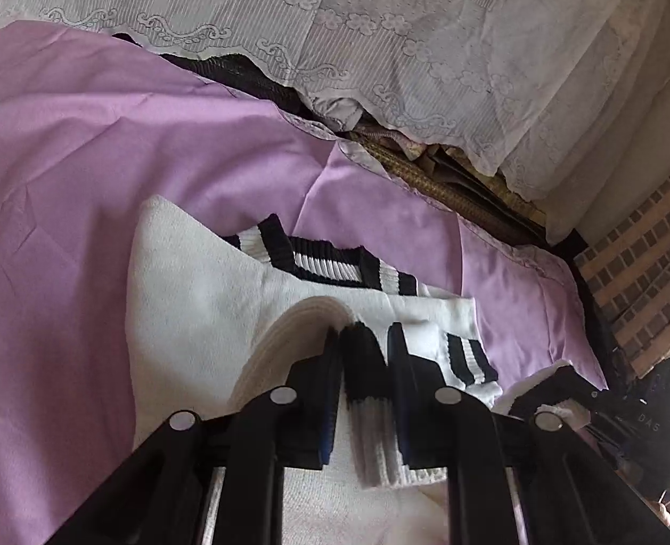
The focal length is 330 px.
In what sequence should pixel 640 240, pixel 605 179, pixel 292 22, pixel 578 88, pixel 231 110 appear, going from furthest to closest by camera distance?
pixel 605 179 > pixel 640 240 > pixel 578 88 > pixel 292 22 > pixel 231 110

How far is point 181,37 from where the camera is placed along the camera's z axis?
0.407 m

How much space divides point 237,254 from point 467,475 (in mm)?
219

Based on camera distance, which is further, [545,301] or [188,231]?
[545,301]

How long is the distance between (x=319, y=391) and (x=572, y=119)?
0.806m

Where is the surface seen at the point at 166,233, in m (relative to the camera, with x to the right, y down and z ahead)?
(-0.115, -0.024, 0.200)

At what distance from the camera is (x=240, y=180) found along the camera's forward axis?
1.094ft

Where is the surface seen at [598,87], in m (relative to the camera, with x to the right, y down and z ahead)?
(0.612, -0.428, 0.483)

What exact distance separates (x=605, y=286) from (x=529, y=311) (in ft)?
1.233

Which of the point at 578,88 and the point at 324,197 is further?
the point at 578,88

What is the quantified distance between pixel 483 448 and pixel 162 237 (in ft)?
0.695

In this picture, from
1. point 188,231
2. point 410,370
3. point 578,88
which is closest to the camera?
point 410,370

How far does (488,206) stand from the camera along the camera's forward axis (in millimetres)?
722

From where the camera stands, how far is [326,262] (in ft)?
1.091

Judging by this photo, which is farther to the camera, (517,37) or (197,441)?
(517,37)

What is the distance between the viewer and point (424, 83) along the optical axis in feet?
1.643

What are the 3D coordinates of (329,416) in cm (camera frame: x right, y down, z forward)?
(-0.2, 3.8, 8.0)

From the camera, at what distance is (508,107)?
0.514 meters

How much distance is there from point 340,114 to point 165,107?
1.111 feet

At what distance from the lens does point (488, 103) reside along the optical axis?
518 mm

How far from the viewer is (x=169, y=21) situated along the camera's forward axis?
1.228ft

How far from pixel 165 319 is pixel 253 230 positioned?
0.444 feet

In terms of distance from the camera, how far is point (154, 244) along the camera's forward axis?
19.4 cm
